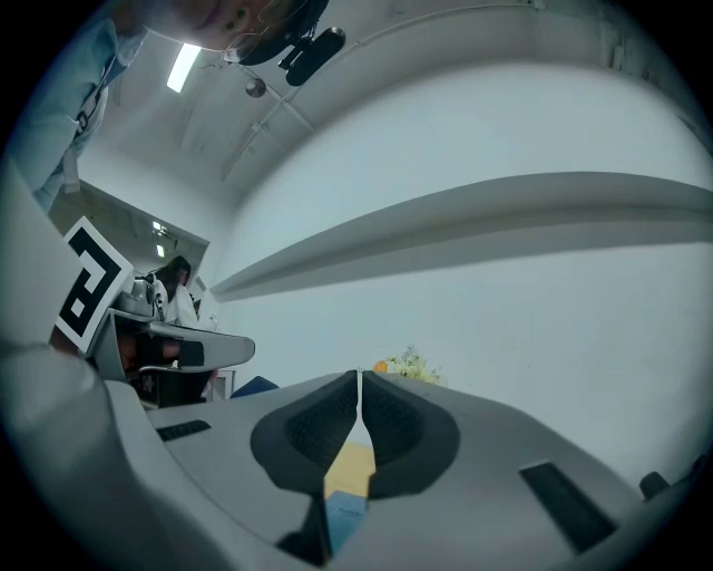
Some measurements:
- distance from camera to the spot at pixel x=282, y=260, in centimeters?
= 98.5
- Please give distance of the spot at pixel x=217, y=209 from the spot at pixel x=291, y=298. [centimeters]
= 235.3
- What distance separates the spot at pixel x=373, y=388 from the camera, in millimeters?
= 88
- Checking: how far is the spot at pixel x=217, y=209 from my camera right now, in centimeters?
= 199.9
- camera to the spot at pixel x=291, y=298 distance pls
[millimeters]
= 990
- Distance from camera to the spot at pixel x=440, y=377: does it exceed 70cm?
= no
